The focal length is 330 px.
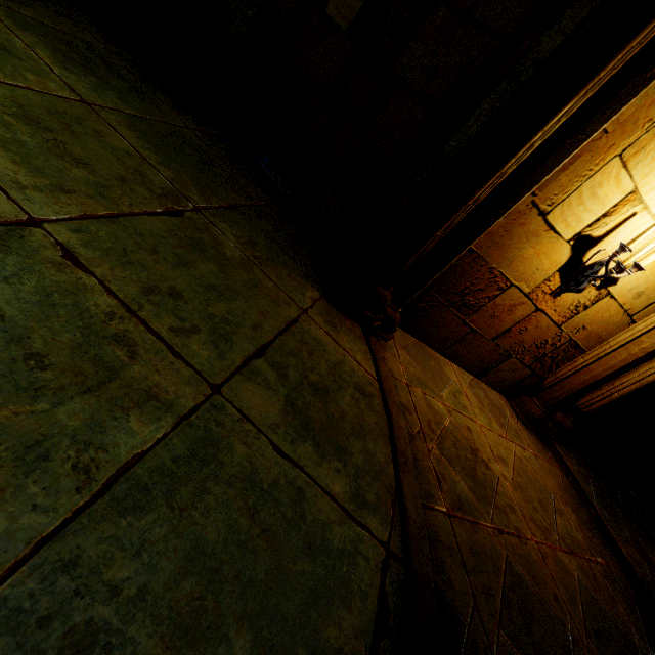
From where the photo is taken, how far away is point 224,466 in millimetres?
1321

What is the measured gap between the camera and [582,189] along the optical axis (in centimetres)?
289

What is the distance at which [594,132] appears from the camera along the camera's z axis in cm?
233

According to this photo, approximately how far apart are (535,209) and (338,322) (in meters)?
2.09

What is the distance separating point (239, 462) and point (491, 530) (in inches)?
80.5

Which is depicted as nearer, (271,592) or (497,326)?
(271,592)

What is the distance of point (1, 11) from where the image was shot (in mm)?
2494

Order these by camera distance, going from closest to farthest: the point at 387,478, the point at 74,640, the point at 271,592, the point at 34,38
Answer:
the point at 74,640, the point at 271,592, the point at 387,478, the point at 34,38

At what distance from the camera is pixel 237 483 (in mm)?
1311

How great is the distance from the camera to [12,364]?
3.54ft

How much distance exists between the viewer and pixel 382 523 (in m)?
1.66

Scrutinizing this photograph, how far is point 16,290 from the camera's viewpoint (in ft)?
4.08

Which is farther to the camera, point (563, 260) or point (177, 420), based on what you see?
point (563, 260)

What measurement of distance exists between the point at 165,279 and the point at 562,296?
3954 millimetres

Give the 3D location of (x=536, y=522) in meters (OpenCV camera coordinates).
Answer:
(1.85, 1.72, 2.89)

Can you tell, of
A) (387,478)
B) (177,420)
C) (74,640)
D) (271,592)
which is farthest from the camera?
(387,478)

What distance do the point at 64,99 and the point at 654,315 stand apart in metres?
6.09

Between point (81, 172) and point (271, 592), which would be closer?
point (271, 592)

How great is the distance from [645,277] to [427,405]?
2.87 metres

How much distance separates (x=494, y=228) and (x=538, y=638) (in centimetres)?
302

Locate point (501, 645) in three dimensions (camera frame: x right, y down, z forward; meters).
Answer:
(0.92, 1.68, 1.74)

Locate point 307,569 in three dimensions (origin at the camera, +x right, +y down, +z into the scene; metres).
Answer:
(-0.08, 0.94, 1.27)

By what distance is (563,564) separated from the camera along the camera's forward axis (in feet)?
8.90
